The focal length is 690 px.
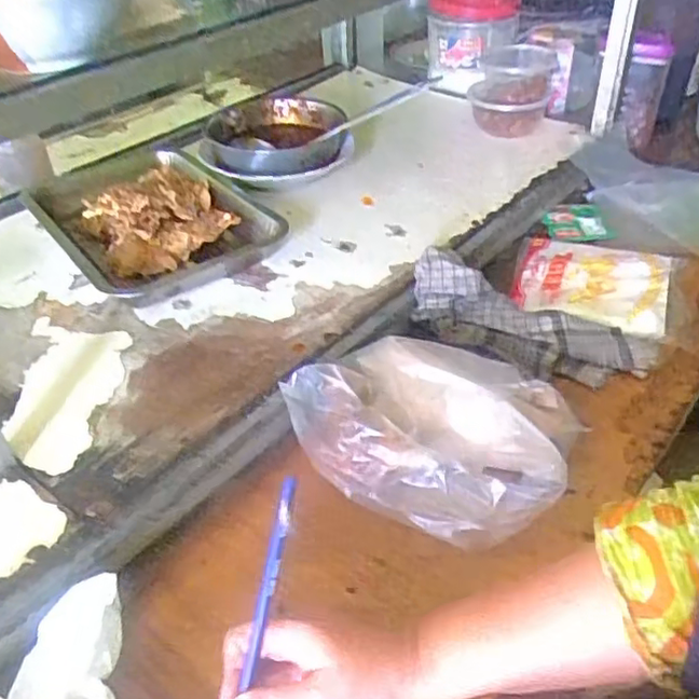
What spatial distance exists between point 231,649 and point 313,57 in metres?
1.012

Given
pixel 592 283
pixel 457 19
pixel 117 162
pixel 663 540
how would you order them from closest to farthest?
pixel 663 540
pixel 592 283
pixel 117 162
pixel 457 19

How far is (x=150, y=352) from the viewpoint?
0.633m

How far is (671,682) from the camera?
1.195ft

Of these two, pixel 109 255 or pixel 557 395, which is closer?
pixel 557 395

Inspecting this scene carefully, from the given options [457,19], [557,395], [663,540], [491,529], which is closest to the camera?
[663,540]

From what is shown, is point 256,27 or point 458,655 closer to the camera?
point 458,655

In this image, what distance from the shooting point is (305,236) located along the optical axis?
30.01 inches

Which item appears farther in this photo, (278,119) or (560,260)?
(278,119)

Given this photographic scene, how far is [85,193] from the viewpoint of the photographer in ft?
2.715

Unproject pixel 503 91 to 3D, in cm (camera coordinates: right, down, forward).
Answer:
(20.9, -35.2, 94.5)

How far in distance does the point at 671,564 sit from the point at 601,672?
2.92 inches

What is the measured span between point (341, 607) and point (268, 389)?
0.615 feet

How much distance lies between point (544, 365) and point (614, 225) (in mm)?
300

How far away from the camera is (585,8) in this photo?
1.181 metres

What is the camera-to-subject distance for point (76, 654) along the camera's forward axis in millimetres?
437

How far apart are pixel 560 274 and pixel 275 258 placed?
30.3cm

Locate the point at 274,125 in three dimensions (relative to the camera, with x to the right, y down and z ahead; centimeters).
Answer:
(-10.2, -30.5, 94.4)

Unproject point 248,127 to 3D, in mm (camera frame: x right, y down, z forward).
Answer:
(-134, -295, 924)

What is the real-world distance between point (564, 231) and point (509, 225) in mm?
86

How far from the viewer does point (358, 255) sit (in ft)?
2.477

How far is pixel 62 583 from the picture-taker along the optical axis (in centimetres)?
46.3

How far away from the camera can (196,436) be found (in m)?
0.552
